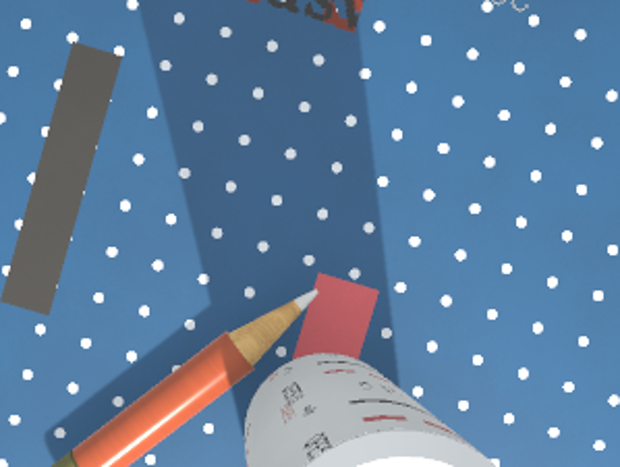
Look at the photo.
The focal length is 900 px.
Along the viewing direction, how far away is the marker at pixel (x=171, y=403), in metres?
0.275 metres
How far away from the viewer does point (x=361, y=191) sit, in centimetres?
29.8 centimetres
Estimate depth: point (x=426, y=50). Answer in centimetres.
30.0 centimetres
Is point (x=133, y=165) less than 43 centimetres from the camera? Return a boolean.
true
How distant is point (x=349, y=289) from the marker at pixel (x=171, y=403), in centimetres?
6.9 centimetres
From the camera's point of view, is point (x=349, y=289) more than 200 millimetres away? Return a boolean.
true
